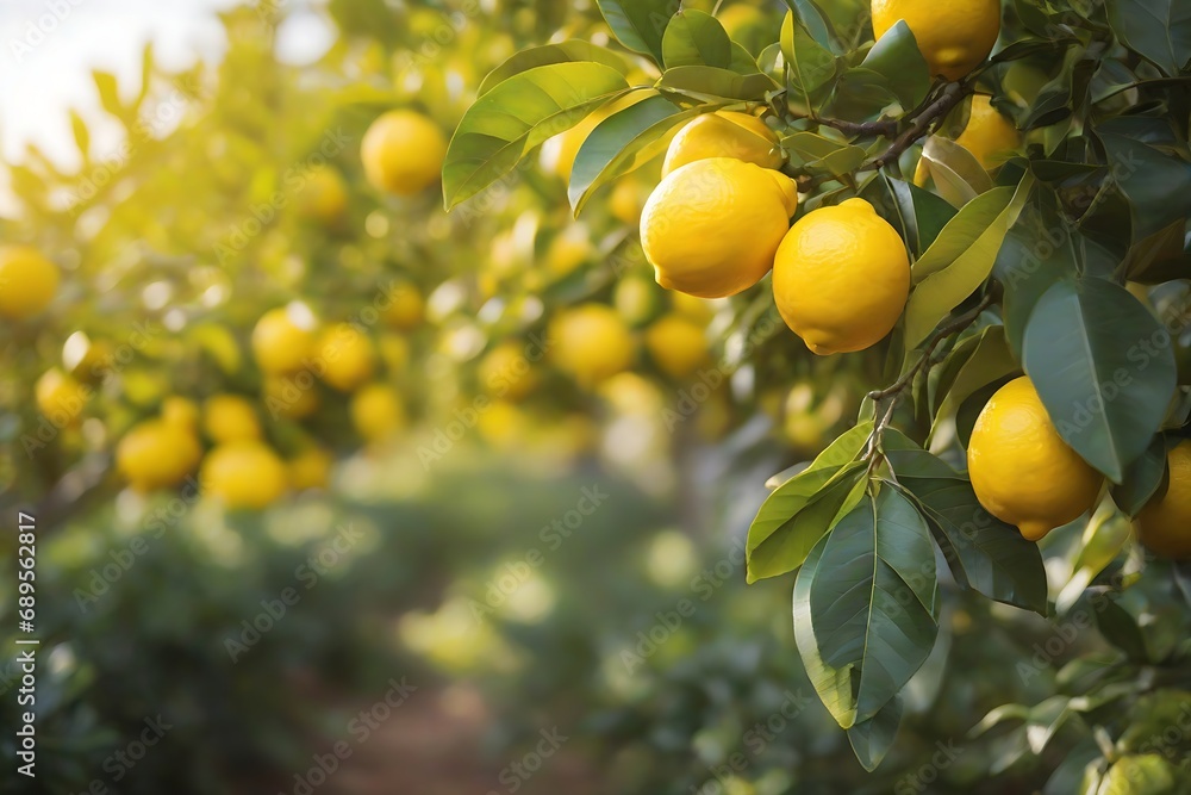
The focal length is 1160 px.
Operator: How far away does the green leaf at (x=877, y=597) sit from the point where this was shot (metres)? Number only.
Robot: 0.531
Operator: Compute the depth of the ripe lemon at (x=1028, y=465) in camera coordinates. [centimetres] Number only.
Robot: 52.7
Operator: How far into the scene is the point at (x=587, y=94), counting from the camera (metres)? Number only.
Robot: 0.584
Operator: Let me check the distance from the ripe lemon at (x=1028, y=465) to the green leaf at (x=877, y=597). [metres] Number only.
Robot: 0.091
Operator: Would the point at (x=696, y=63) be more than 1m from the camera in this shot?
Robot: no
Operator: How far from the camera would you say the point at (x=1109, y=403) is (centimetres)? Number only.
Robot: 48.8
